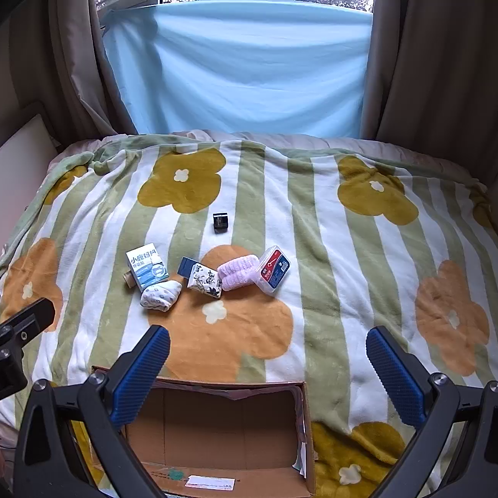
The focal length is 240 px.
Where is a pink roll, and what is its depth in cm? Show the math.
Position in the image: (237, 273)
Edges: (235, 258), (243, 286)
Apparent span = √((243 - 235)² + (286 - 258)²) = 29 px
True span ≈ 5.2 cm
Distance = focal length · true span / apparent span = 240 · 5.2 / 29 = 43.0 cm
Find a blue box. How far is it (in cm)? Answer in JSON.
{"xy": [186, 267], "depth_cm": 42.4}
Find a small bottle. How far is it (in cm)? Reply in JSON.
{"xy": [126, 279], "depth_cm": 41.3}
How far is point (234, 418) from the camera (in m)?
0.300
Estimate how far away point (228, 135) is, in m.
0.750
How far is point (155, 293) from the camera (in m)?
0.386
